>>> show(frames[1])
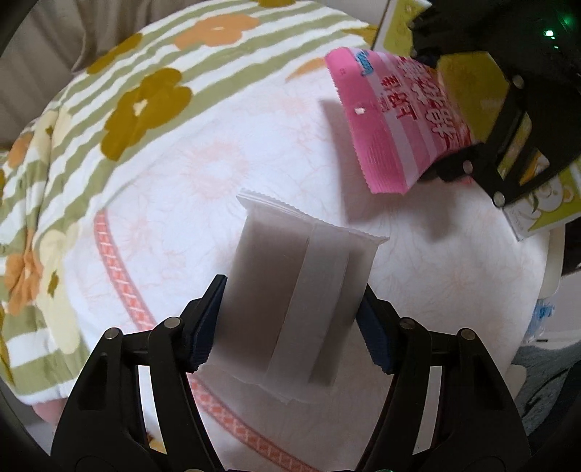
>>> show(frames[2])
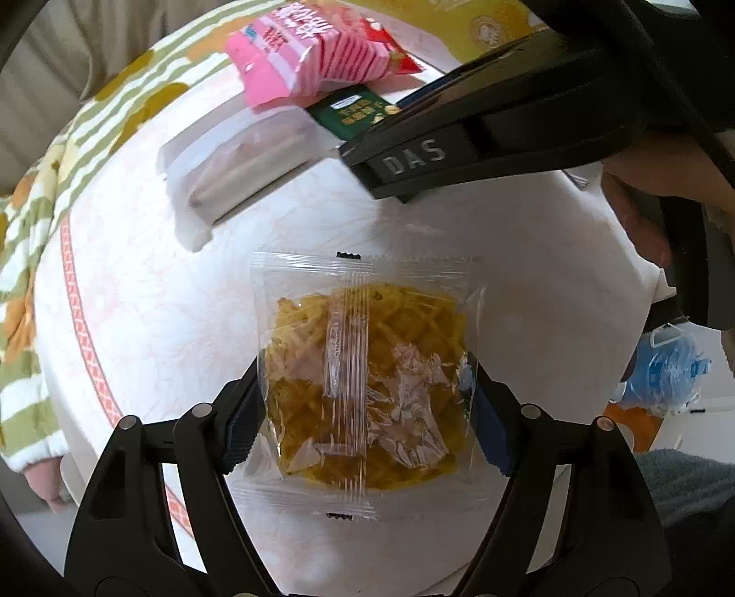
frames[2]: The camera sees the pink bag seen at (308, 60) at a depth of 11.3 centimeters.
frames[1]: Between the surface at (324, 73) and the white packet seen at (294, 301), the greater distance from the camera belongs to the surface at (324, 73).
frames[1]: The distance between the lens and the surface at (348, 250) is 9.5 centimeters.
